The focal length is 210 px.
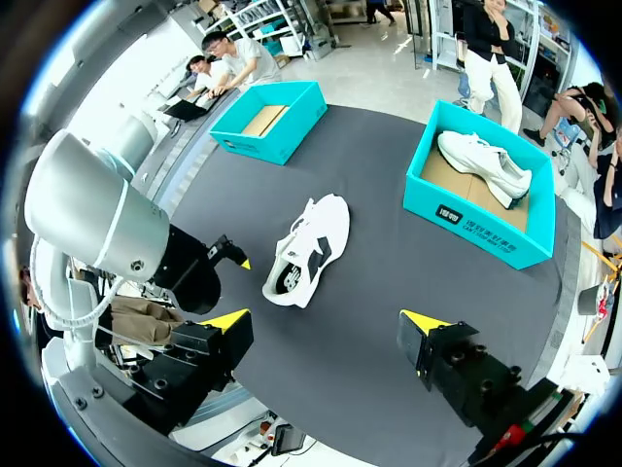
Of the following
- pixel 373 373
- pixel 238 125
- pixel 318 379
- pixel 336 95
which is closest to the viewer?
pixel 373 373

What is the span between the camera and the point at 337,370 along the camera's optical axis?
16.10 inches

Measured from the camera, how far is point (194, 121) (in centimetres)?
109.3

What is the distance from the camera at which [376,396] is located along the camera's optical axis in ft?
1.19

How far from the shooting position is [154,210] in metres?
0.16

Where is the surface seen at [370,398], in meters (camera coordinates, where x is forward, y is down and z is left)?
(0.365, 0.373, -0.105)

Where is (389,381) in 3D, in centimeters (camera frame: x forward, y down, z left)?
(36.8, 32.5, -14.4)

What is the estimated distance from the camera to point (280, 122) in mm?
521

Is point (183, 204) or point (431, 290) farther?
point (183, 204)

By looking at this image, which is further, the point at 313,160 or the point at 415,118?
the point at 415,118

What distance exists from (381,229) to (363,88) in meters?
2.10

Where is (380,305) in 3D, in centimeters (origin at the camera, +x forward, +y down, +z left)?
(42.9, 14.6, -12.1)

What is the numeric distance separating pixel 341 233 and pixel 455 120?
1.498 ft

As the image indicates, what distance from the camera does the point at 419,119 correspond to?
146.2 cm

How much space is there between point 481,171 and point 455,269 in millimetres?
264

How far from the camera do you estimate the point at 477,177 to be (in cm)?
43.5

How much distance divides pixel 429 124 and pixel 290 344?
63.1 cm

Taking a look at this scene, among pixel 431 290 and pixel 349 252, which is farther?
pixel 349 252

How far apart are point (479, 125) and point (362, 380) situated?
2.338 feet

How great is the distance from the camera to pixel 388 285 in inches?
17.24

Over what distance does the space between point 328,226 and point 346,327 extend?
23.7cm

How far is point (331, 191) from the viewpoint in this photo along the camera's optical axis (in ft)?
1.80

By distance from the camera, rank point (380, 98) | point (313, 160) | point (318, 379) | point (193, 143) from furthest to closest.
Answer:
point (380, 98) > point (193, 143) > point (313, 160) > point (318, 379)
